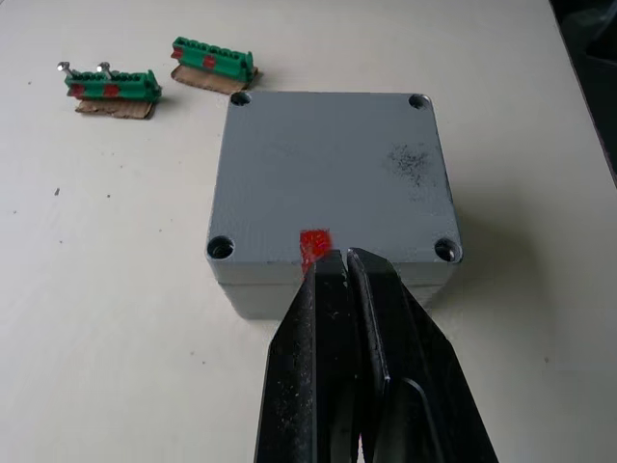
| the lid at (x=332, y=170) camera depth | 0.125 m |
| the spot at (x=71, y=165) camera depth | 0.200 m |
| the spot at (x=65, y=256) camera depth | 0.175 m |
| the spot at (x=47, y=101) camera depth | 0.221 m |
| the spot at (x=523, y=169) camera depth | 0.206 m |
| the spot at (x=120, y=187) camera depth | 0.194 m |
